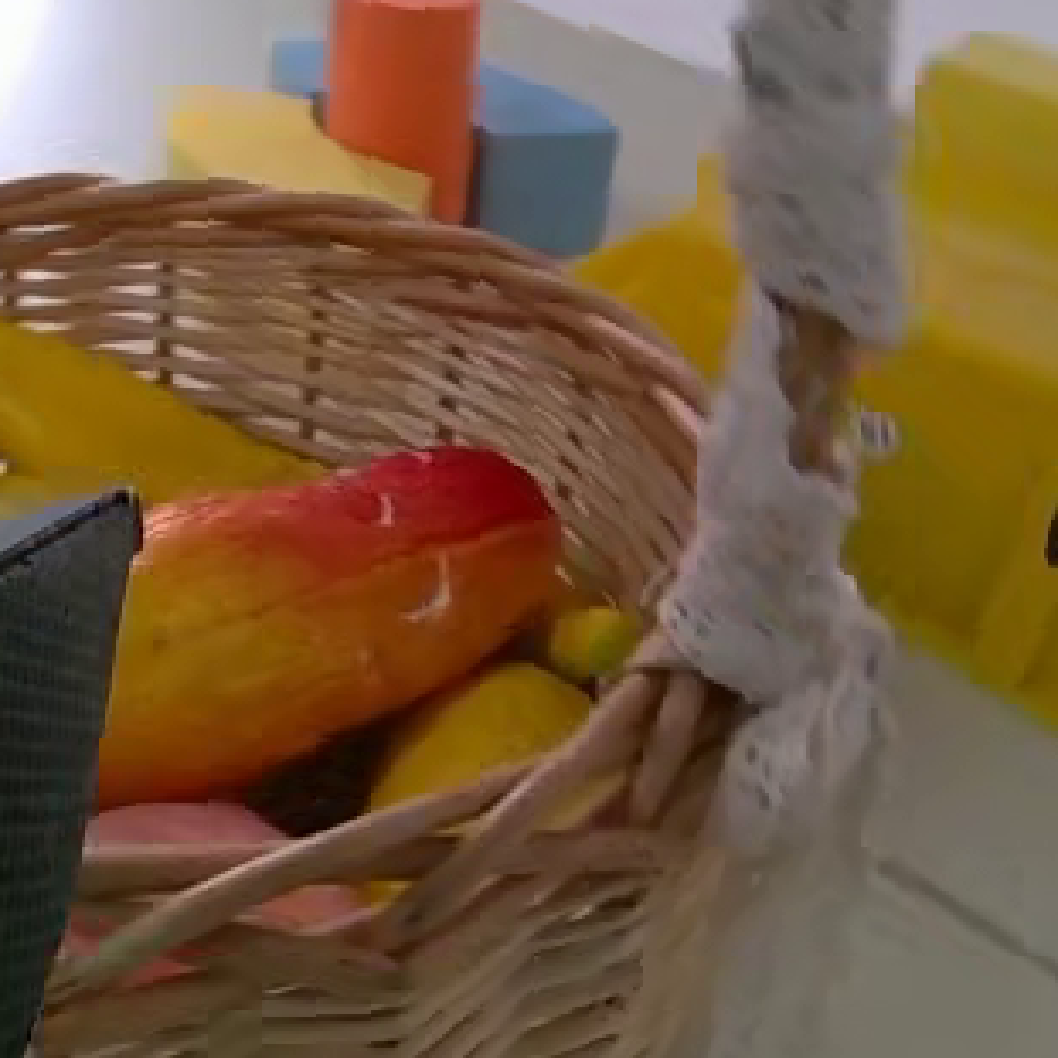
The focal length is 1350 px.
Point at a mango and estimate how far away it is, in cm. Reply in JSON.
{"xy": [311, 610], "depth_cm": 22.5}
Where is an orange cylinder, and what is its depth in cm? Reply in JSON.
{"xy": [406, 22], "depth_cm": 41.7}
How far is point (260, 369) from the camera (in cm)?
29.2
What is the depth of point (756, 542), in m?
0.139
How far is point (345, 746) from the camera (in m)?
0.234
